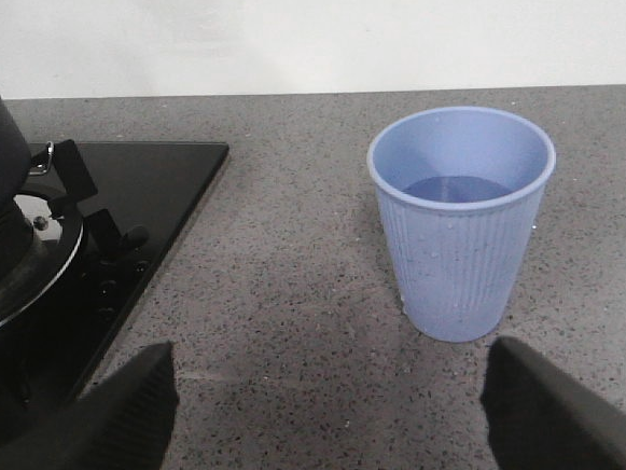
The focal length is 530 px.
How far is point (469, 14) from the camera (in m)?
0.454
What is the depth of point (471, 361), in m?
0.280
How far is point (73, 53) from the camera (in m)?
0.554
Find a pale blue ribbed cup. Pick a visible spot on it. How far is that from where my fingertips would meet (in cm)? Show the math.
Where the fingertips would meet: at (339, 377), depth ≈ 11.7 cm
Pale blue ribbed cup: at (457, 251), depth ≈ 22.9 cm
Ahead = object depth − fingertip depth = 22.9 − 11.7 = 11.2 cm
Right of the fingertips ≈ 5.2 cm
Down from the fingertips ≈ -2.4 cm
Distance = √(ahead² + right² + down²) = √(11.2² + 5.2² + (-2.4)²) = 12.6 cm
